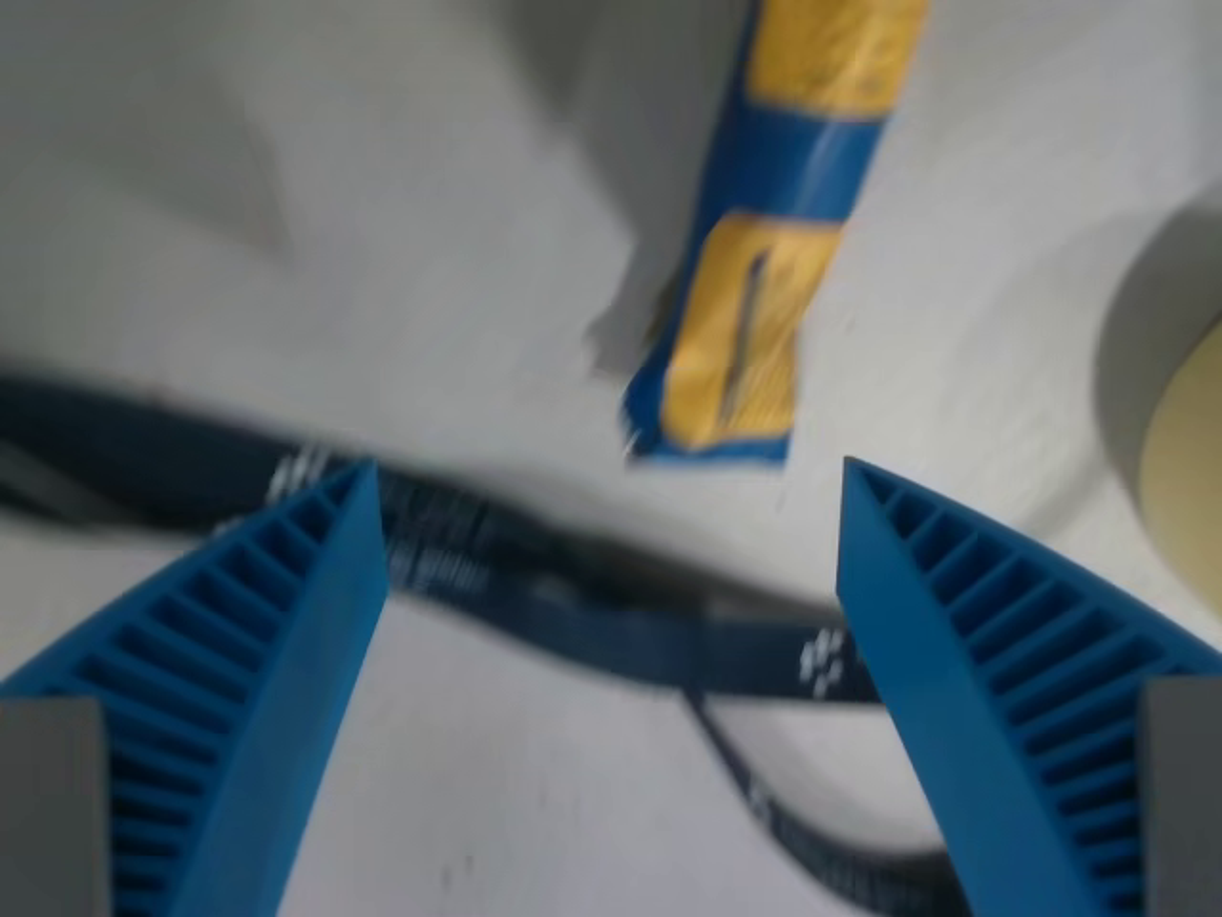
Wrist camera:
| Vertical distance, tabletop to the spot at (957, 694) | 16.2 centimetres |
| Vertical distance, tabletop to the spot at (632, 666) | 1.8 centimetres |
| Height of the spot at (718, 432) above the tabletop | 3.0 centimetres |
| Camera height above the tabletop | 26.2 centimetres |
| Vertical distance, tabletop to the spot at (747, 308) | 3.3 centimetres |
